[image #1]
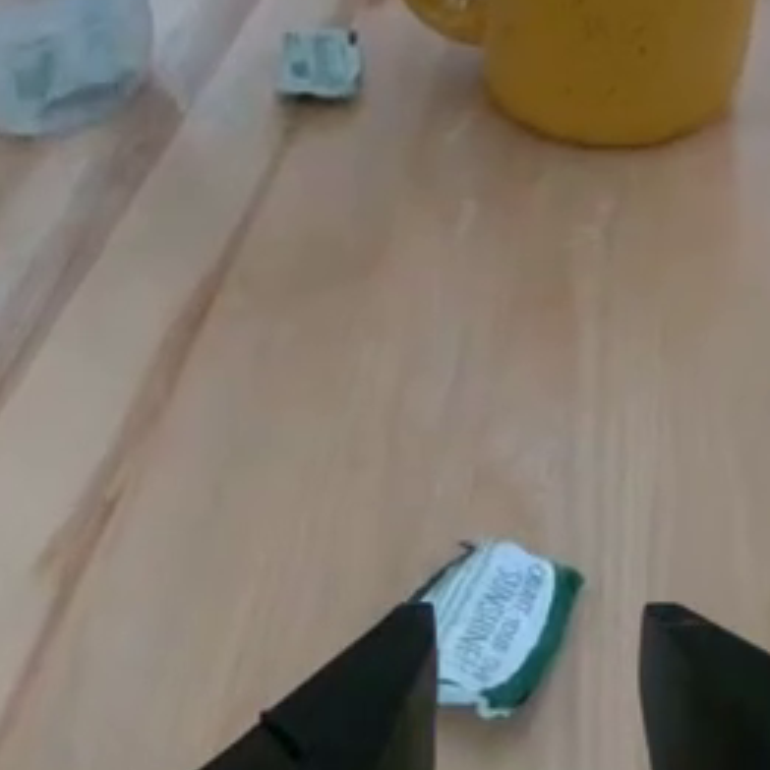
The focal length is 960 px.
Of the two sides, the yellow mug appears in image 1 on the right.
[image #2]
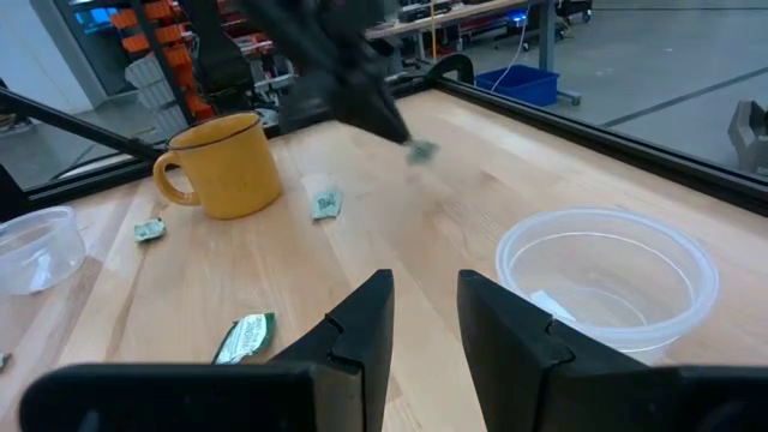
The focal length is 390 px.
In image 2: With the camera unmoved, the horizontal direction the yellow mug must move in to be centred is right.
